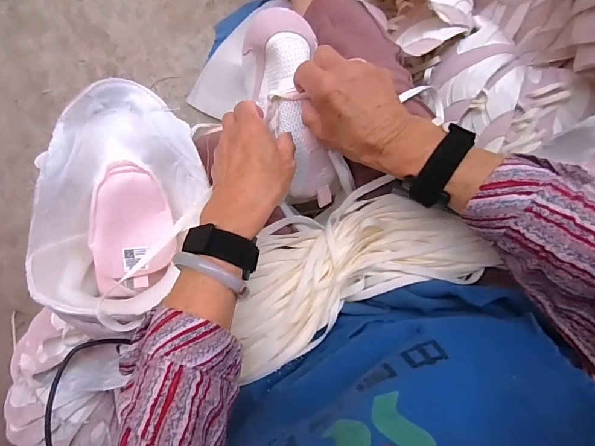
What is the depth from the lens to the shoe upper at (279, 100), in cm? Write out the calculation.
Edge pixels: (271, 7), (304, 201)
True span across the line of sight ≈ 21.3 cm
Apparent span = √((304 − 271)² + (201 − 7)²) = 197 px
Focal length ≈ 390 px
Distance = focal length × true span / apparent span = 390 × 21.3 / 197 = 42.2 cm
